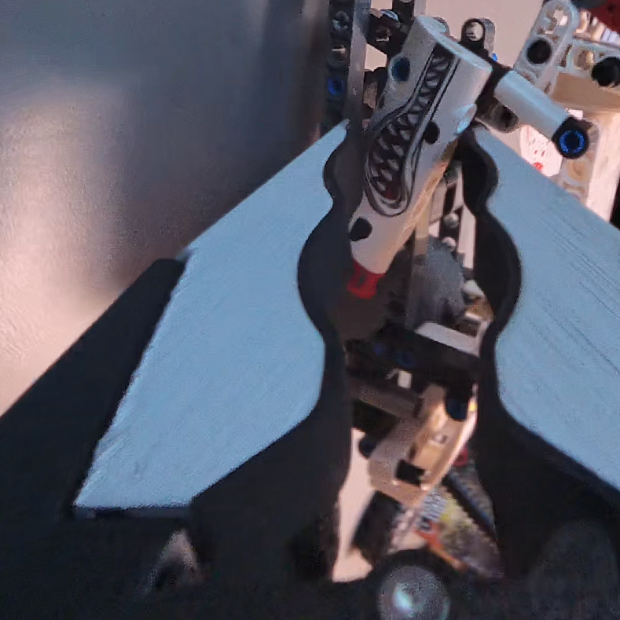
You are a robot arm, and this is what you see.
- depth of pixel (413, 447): 18 centimeters
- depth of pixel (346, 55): 15 centimeters
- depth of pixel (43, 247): 13 centimeters
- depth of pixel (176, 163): 15 centimeters
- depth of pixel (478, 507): 28 centimeters
